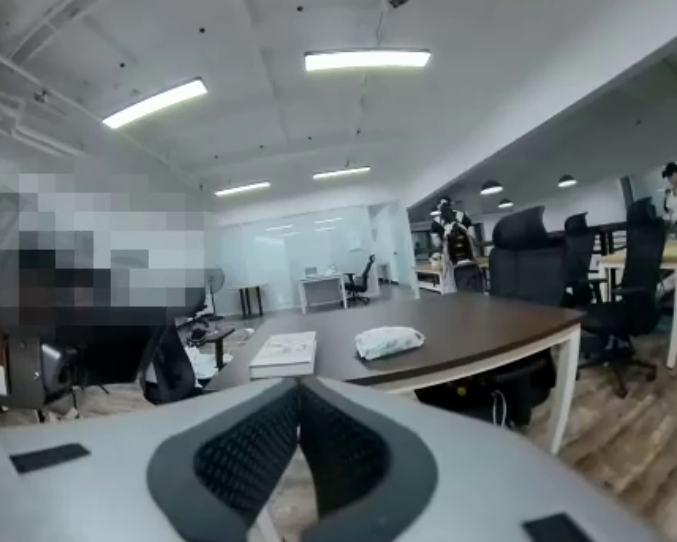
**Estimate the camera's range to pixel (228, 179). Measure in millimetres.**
The depth is 5303 millimetres.

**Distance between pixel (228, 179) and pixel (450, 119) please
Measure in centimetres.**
I get 497.4 centimetres.

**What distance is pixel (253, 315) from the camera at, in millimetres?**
The depth is 5252 millimetres.

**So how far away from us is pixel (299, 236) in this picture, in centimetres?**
Looks like 574.4 centimetres.

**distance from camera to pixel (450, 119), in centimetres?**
It's 338.5 centimetres away.

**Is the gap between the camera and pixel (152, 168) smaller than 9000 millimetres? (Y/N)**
Y

